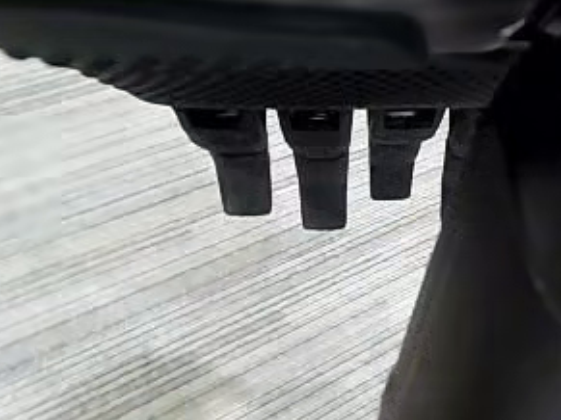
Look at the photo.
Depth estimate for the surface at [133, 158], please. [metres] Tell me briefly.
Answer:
About 0.662 meters.
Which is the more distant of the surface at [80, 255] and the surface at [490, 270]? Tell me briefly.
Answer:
The surface at [80, 255].
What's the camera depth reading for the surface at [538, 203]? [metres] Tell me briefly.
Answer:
About 0.057 meters.
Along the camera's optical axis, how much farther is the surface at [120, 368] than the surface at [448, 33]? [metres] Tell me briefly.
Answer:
The surface at [120, 368] sits 0.552 meters further back.
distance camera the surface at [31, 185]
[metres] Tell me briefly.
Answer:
Estimated at 0.648 meters.
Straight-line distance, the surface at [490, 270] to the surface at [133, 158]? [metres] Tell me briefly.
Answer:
Around 0.625 meters.
